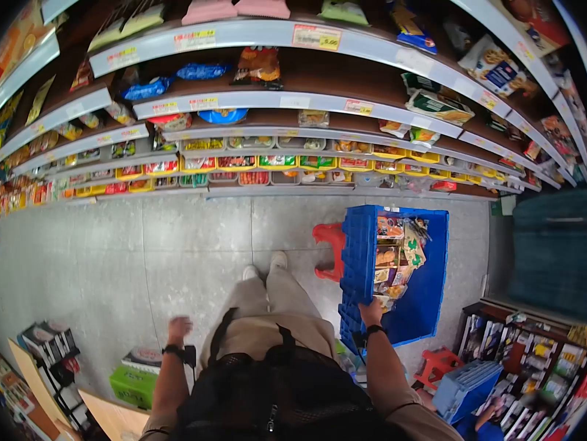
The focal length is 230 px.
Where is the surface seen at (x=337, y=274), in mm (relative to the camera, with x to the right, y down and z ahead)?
(251, 305, 1241)

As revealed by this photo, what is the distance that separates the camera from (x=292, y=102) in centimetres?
44.8

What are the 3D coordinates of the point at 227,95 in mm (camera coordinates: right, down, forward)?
(-138, -264, 414)

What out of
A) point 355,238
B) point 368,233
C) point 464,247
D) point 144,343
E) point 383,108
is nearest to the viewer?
point 383,108

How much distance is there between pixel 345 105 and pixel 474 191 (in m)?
2.007

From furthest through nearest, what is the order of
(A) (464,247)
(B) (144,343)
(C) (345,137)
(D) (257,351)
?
(A) (464,247) > (B) (144,343) > (C) (345,137) > (D) (257,351)

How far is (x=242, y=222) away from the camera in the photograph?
57.98 inches

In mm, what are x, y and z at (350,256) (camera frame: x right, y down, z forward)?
(233, 146, 898)

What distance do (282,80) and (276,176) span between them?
36.31 inches

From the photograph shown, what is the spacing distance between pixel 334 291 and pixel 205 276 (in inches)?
36.47

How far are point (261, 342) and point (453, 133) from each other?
767mm

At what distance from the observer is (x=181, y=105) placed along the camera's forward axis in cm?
41.0

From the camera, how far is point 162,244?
1.360 metres

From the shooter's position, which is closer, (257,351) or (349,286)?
(257,351)

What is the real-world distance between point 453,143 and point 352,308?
74.2 cm

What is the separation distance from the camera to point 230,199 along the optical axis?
1447 mm

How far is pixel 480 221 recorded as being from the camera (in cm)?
169.8

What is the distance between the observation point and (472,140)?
0.529 m

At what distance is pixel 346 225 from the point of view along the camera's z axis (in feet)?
3.093

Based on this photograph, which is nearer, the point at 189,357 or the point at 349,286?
the point at 189,357

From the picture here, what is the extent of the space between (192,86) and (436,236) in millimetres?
1045

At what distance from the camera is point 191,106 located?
1.374ft

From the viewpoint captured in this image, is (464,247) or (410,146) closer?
(410,146)
